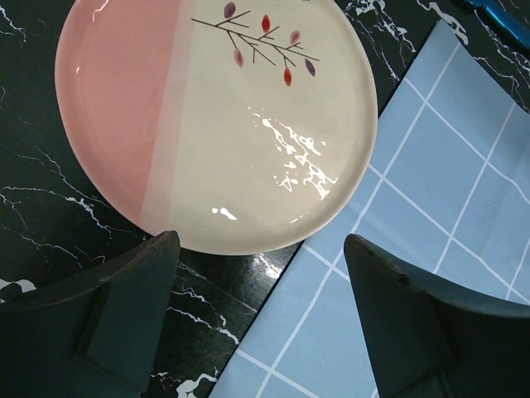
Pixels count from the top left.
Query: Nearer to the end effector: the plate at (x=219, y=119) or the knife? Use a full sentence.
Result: Considering the knife and the plate, the one nearest the gripper tips turns out to be the plate.
